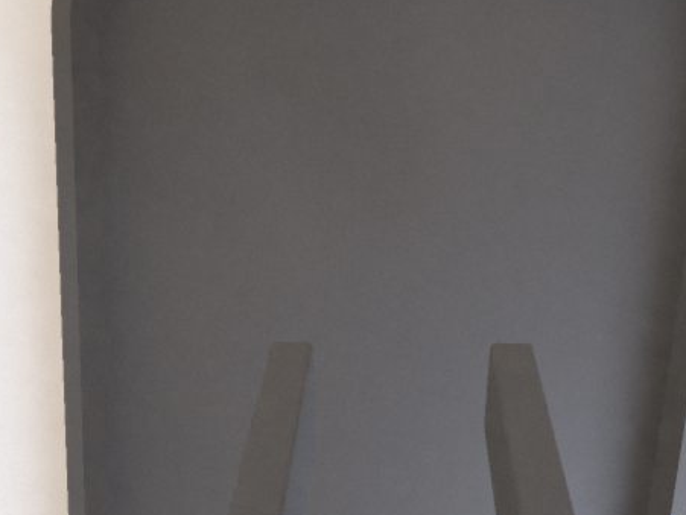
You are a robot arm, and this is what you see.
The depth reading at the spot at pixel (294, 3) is 0.173 m.
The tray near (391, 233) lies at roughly 0.181 m from the camera.
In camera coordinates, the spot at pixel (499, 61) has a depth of 0.171 m.
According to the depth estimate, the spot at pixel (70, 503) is 0.186 m from the camera.
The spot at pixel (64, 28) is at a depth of 0.164 m.
